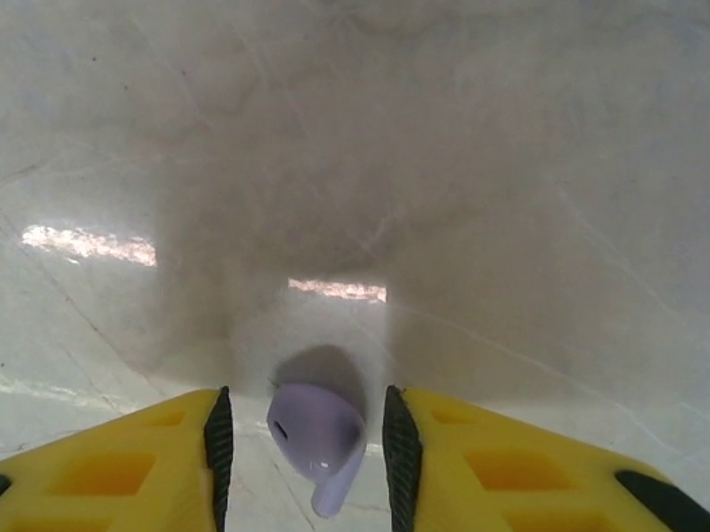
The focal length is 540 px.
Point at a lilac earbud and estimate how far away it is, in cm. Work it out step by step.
Pixel: (319, 430)
Edge pixels: (289, 461), (361, 420)
Size in the image = √((361 − 289)² + (461 − 420)²) = 83 px
True size ≈ 1.5 cm
Depth = focal length × true size ÷ size in the image = 540 × 1.5 ÷ 83 = 9.8 cm
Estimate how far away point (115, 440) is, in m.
0.071
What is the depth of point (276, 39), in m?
0.071
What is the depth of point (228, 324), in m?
0.092
